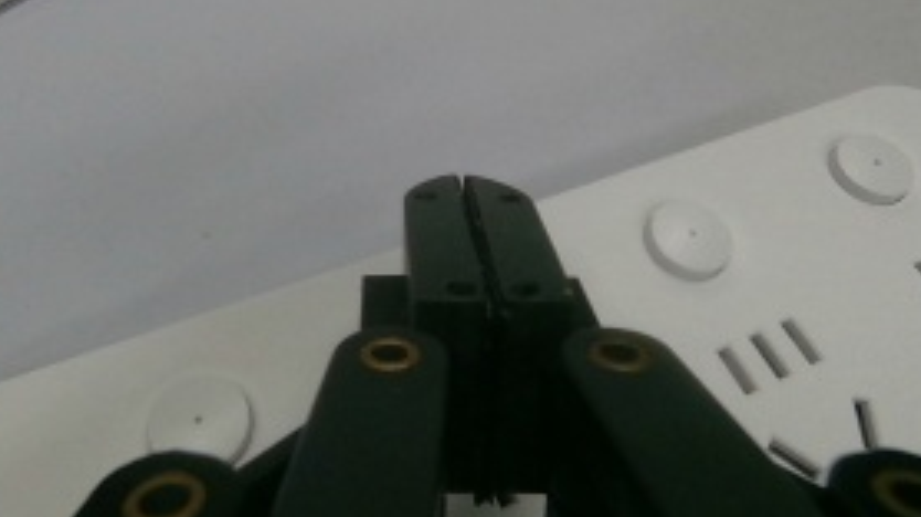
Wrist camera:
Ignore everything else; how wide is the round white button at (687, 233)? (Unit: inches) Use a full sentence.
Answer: To grasp the round white button at (687, 233), the gripper must open about 0.6 in.
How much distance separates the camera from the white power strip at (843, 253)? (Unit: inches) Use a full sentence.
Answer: The camera sees the white power strip at (843, 253) at a depth of 4.8 in.
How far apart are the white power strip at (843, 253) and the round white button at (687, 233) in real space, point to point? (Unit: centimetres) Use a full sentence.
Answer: Going straight from the white power strip at (843, 253) to the round white button at (687, 233) covers 2.8 cm.
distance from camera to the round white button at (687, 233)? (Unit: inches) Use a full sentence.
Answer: The round white button at (687, 233) is at a depth of 4.8 in.
